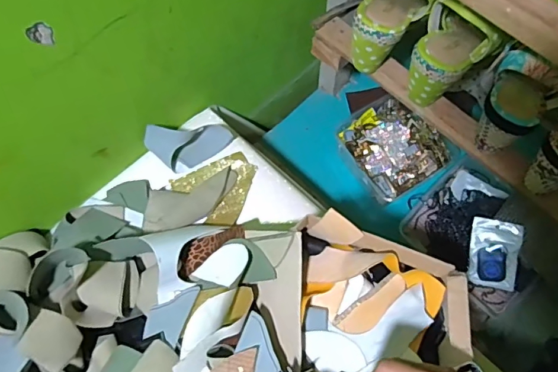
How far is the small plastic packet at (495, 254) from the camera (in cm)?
67.1
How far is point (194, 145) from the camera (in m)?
0.601
